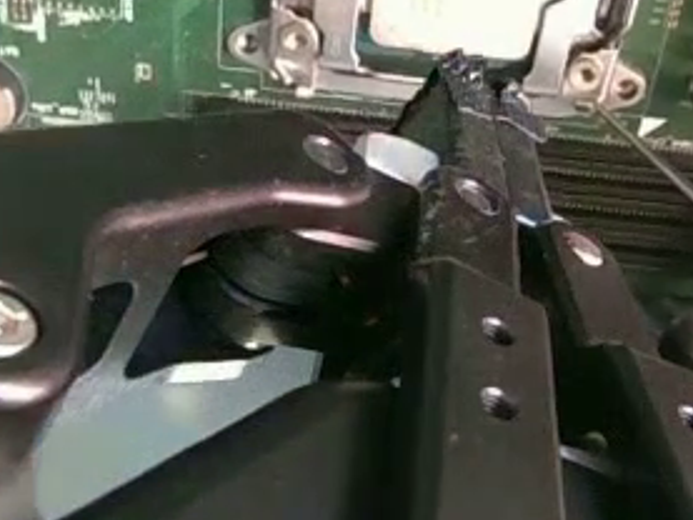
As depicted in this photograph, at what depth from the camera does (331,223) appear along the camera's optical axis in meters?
0.108

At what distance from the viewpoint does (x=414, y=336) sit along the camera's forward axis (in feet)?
0.297

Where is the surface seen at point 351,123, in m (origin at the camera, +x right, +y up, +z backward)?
(0.001, 0.035, -0.250)

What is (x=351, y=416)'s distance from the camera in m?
0.084

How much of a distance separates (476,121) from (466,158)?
0.049 feet

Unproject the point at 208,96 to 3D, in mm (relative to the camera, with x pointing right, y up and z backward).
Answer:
(-34, 41, -249)

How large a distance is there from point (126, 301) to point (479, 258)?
37 millimetres

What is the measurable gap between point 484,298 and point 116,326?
35mm

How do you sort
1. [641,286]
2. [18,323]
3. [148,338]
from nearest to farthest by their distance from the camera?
[18,323] → [148,338] → [641,286]

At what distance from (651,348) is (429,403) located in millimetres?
39

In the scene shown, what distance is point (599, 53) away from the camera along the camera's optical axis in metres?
0.230

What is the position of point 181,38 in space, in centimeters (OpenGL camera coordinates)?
(-4.0, 5.4, -24.0)

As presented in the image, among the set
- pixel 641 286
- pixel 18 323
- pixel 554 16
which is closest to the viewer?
pixel 18 323

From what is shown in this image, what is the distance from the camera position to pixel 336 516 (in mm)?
75

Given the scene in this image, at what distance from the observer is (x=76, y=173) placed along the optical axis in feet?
0.291

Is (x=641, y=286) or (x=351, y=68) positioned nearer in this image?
(x=351, y=68)

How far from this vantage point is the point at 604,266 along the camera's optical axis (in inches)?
4.81

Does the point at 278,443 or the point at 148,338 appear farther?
the point at 148,338

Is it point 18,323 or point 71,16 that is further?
point 71,16

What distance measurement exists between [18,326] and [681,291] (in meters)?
0.235

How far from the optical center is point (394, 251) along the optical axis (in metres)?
0.114

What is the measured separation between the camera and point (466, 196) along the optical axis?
12.2cm
